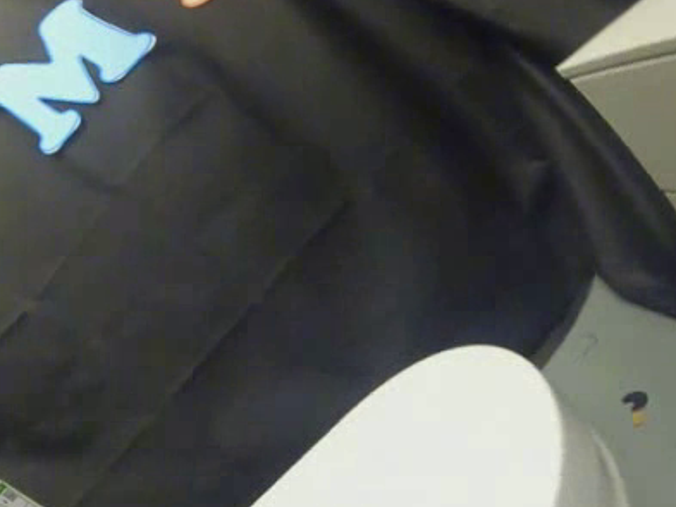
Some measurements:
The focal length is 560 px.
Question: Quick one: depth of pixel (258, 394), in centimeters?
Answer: 105.5 centimeters

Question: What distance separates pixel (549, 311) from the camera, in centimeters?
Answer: 117.9 centimeters

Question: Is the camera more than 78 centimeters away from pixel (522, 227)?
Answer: yes

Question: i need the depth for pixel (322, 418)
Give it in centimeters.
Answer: 106.8 centimeters

